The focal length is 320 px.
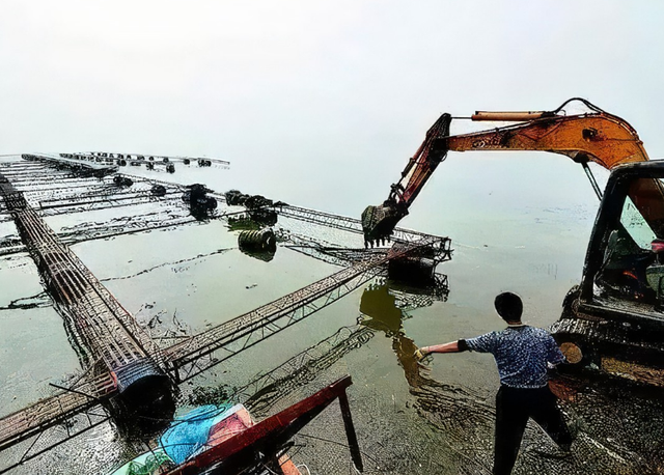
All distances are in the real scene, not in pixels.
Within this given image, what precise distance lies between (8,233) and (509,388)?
30862mm

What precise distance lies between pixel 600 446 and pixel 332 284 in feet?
25.8

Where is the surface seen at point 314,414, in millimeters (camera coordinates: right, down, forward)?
(-210, 2173, 3871)

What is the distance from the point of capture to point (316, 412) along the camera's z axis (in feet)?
12.7

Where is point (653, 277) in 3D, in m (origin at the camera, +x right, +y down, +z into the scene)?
(5.91, 0.74, 5.80)

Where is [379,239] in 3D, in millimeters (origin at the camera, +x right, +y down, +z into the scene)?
(2302, 76, 15367)

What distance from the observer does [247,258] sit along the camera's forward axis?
19.7 metres

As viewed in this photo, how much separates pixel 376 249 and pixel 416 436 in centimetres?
1201

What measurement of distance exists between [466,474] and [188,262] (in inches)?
663

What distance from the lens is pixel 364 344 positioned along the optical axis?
11.0m

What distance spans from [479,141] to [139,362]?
11.8 meters

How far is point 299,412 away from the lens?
368 cm

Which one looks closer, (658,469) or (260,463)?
(260,463)

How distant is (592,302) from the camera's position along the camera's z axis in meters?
6.09

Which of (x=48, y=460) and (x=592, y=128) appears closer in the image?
(x=48, y=460)

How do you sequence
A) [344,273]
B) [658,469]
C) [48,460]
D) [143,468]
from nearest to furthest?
[143,468]
[658,469]
[48,460]
[344,273]

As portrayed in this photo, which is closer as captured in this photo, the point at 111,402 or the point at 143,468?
the point at 143,468

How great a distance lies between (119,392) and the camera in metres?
6.38

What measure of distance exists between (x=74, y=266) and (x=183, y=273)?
476cm

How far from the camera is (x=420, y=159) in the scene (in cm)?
1298

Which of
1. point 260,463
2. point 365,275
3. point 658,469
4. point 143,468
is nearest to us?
point 260,463

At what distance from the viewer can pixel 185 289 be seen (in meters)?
15.0

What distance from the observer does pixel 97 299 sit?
33.8ft
